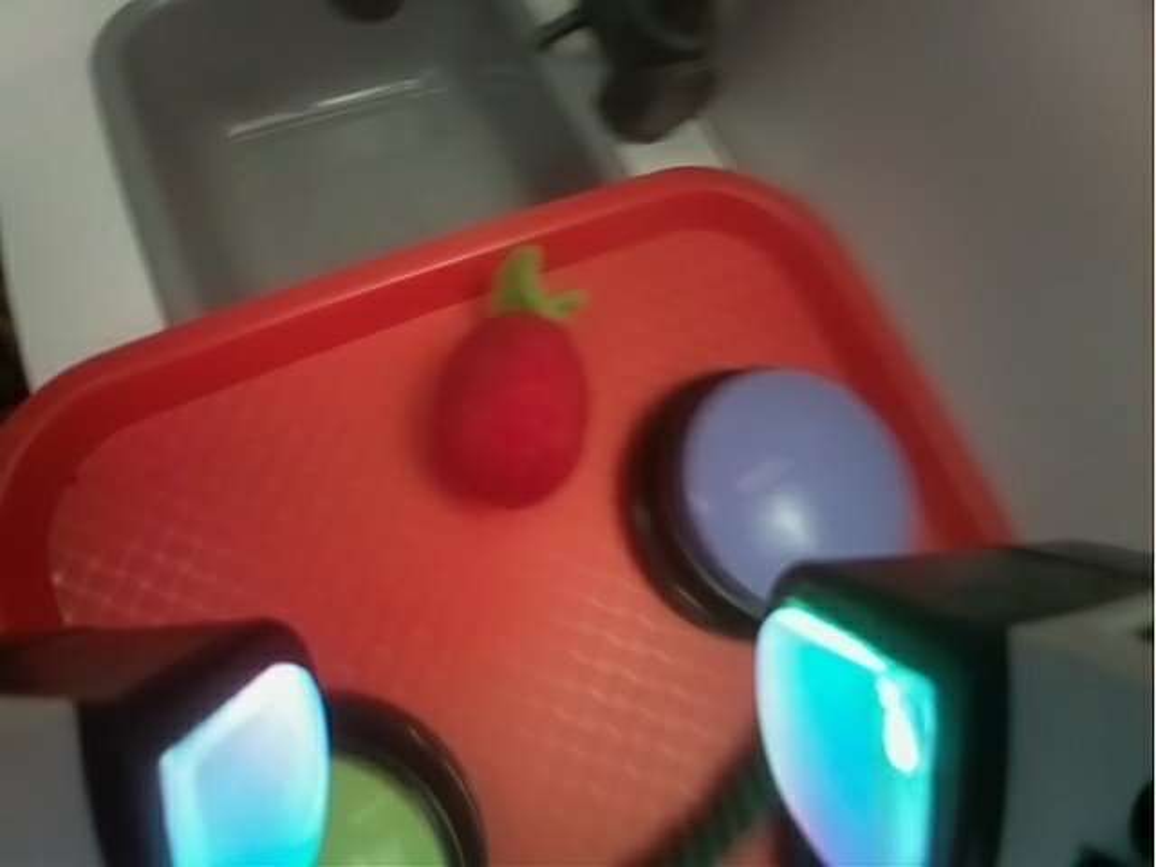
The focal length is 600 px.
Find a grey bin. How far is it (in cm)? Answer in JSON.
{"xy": [344, 138], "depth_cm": 26.4}
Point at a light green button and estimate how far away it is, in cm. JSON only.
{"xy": [391, 822], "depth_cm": 12.6}
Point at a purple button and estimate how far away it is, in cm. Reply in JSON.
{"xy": [793, 484], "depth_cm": 16.0}
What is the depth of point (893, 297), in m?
0.203
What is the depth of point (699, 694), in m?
0.173
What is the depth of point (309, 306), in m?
0.171
